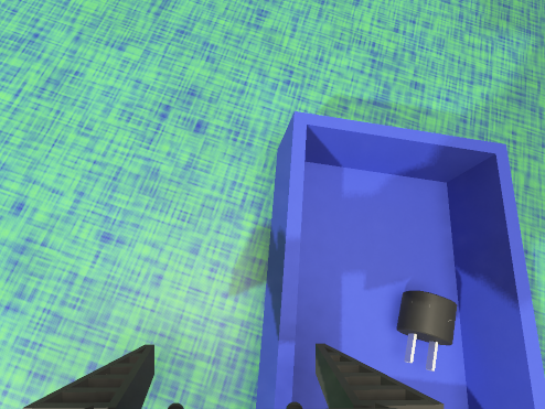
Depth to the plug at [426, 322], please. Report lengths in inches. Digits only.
8.4
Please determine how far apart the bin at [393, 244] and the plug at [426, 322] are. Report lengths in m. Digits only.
0.056
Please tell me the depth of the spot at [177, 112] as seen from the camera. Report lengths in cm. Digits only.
25.9
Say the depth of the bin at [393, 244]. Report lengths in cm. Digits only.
25.5
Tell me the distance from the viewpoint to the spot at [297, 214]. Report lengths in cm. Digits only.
19.8
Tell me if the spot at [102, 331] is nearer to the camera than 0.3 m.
Yes.
